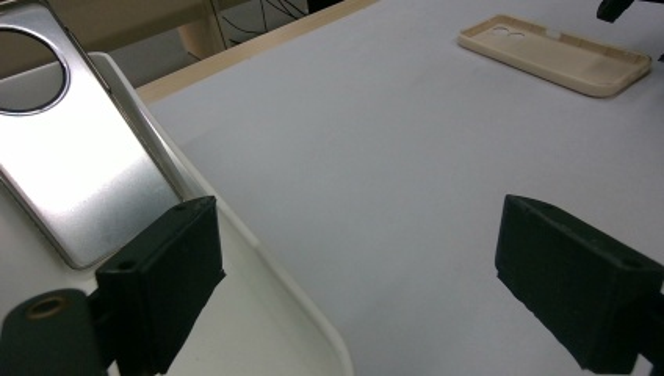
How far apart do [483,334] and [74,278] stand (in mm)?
243

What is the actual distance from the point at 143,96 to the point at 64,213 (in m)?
0.246

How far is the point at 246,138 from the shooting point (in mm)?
304

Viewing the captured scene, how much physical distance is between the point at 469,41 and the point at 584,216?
0.795 feet

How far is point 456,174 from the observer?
0.827ft

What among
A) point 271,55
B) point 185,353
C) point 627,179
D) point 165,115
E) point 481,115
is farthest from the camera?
point 271,55

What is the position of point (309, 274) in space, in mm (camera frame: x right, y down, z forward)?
(-13, 52, 204)

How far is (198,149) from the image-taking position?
300mm

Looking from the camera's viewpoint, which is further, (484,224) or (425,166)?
(425,166)

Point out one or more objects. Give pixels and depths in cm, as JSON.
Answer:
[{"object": "silver phone", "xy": [71, 165], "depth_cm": 21.6}, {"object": "white tray", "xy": [259, 259], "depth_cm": 10.7}]

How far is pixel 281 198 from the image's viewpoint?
25.0 cm

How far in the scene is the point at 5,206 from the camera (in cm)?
20.9

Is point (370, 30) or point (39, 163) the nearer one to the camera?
point (39, 163)

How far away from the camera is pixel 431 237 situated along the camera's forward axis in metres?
0.216

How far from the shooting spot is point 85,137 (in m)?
0.220

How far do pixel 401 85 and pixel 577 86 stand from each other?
0.518 feet

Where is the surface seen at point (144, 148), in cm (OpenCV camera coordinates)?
(-12.8, -2.8, 23.2)

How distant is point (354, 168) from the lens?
0.872 feet
